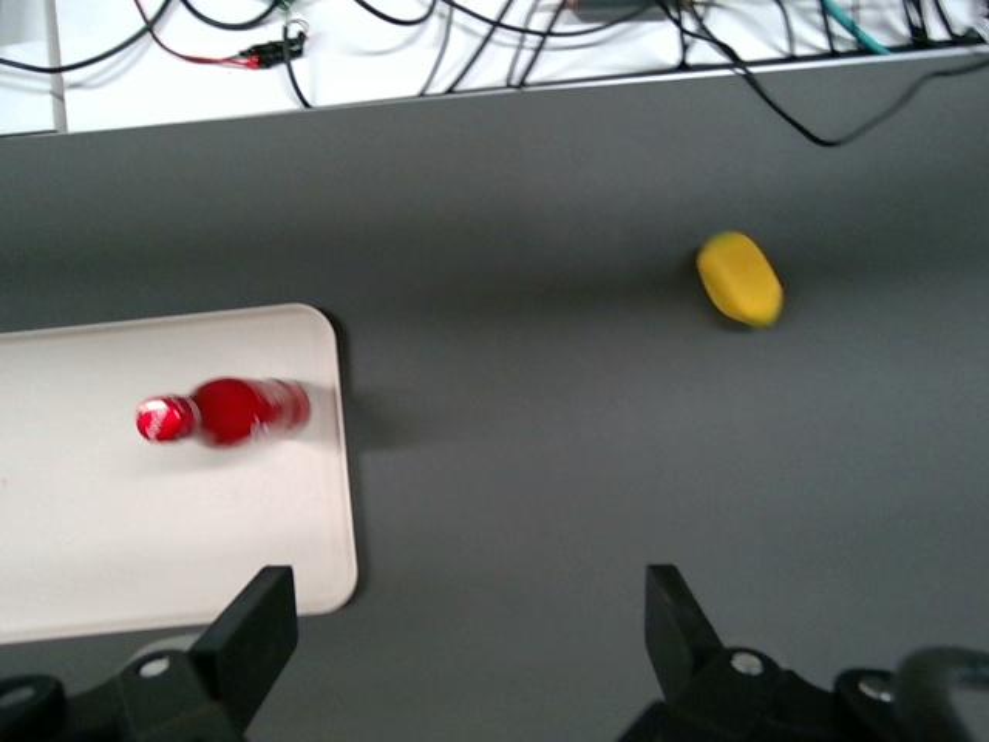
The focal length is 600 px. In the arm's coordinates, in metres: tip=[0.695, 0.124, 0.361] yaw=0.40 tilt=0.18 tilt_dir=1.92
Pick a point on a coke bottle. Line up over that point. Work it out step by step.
Coke bottle: at (232, 410)
Going straight down, the gripper lands at: (491, 452)
Error right in the picture ≈ -0.170 m
Error up in the picture ≈ 0.043 m
Picture right, in the arm's axes = (cos(yaw), sin(yaw)) = (cos(0.40), sin(0.40)) = (0.921, 0.389)
Picture up, in the arm's axes = (-sin(yaw), cos(yaw)) = (-0.389, 0.921)
Move = error right × picture right + error up × picture up = -0.170 × (0.921, 0.389) + 0.043 × (-0.389, 0.921) = (-0.173, -0.027) m
Goal = tip + move = (0.695, 0.124) + (-0.173, -0.027) = (0.522, 0.097) m
Length of the move = √((-0.173)² + (-0.027)²) = 0.175 m
Lined up before moving (within 0.02 m)? 0.175 ≥ 0.02, so no
